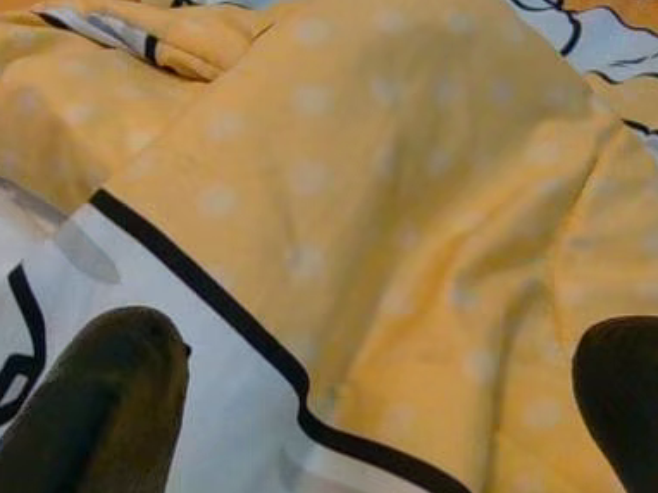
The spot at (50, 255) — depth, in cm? 20.9 centimeters
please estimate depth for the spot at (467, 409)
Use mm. 190 millimeters
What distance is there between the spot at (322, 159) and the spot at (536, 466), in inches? 4.3 inches
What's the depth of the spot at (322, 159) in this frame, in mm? 214 millimeters
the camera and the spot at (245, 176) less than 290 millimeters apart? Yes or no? yes
